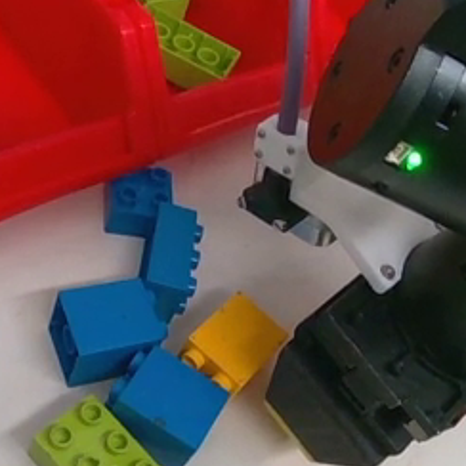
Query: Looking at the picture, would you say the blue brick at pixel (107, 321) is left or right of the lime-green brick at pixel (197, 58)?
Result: left
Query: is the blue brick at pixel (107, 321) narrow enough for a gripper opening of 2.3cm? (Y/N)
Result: N
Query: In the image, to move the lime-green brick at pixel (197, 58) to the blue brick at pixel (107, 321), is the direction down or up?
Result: down
